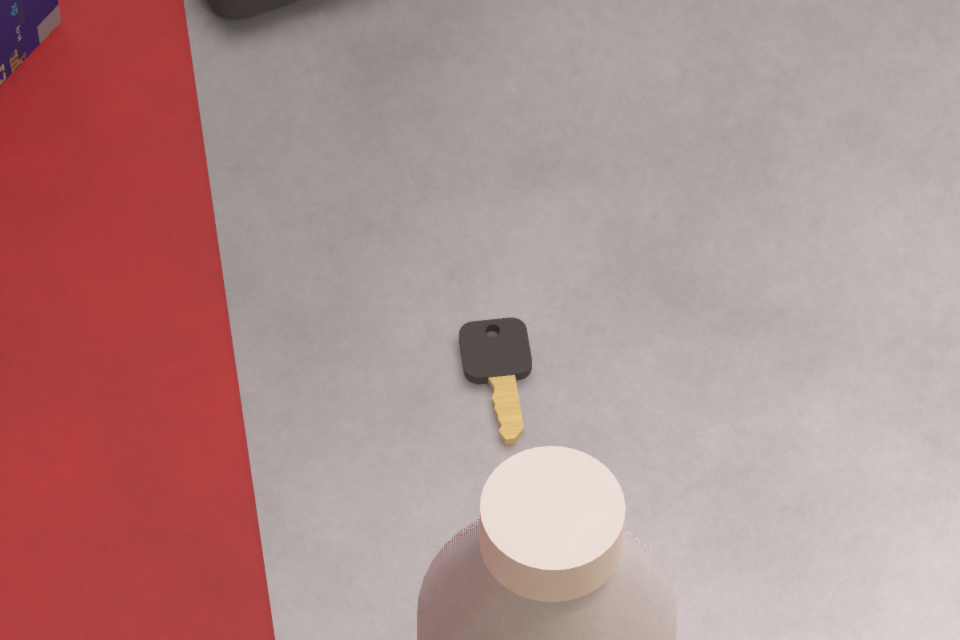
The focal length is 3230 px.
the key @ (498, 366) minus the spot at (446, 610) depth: 17 cm
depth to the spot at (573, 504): 67 cm
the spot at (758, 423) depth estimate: 85 cm
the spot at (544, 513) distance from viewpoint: 67 cm
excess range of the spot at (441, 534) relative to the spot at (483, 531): 17 cm
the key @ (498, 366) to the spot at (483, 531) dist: 19 cm
